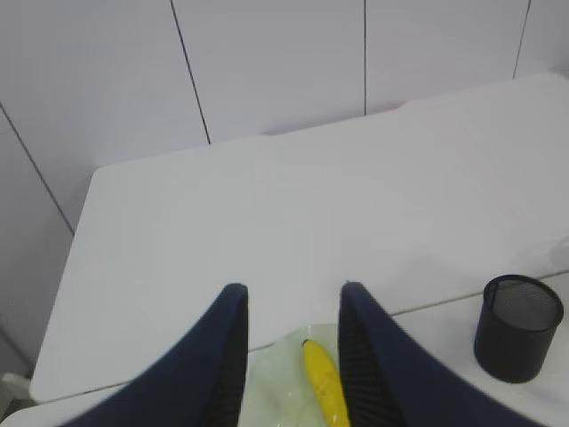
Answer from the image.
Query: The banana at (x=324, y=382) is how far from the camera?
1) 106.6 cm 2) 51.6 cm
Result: 2) 51.6 cm
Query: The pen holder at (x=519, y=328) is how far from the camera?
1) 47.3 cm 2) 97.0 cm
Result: 1) 47.3 cm
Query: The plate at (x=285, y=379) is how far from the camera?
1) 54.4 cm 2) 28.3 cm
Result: 1) 54.4 cm
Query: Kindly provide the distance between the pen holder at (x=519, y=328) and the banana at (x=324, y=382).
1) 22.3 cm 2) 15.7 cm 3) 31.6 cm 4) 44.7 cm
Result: 1) 22.3 cm
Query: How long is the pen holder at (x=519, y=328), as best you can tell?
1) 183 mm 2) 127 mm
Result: 2) 127 mm
